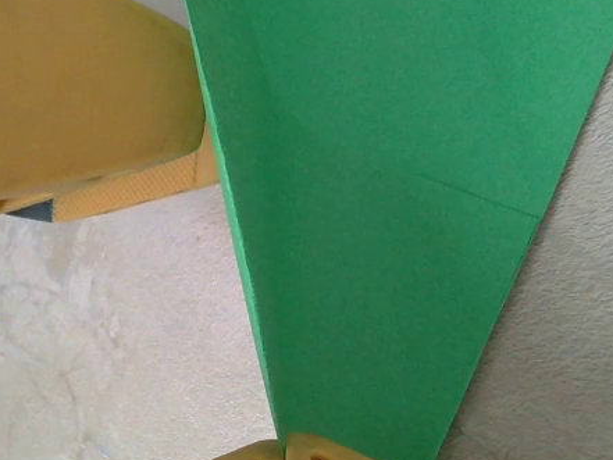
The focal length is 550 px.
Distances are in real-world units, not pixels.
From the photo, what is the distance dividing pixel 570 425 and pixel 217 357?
0.09 meters

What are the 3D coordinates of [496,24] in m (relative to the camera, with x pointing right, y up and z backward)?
(0.032, 0.035, -0.097)

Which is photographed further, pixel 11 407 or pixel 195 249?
pixel 11 407

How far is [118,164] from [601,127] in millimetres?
72

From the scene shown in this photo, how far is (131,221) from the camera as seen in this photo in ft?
0.60

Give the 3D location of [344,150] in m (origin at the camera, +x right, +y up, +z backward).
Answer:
(0.007, 0.016, -0.110)

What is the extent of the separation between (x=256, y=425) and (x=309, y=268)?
0.168 feet

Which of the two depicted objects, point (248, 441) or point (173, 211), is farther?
point (173, 211)

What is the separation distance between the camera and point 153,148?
7.4 centimetres

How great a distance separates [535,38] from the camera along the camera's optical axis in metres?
0.09

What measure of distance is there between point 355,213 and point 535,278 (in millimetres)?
35

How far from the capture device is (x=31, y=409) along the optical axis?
0.23 meters

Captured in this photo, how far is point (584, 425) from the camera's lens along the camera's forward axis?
3.31 inches

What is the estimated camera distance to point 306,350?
0.10m

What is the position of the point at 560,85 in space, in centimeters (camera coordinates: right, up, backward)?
(4.0, 2.3, -9.0)

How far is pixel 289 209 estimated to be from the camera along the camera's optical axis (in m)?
0.11

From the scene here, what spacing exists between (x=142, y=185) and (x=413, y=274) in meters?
0.07

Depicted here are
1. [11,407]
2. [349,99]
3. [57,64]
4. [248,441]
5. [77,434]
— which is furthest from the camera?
[11,407]

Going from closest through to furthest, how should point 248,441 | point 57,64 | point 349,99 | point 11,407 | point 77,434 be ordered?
point 57,64, point 349,99, point 248,441, point 77,434, point 11,407

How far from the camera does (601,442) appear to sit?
0.270ft

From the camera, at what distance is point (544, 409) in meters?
0.09

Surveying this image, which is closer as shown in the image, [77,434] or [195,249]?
[195,249]
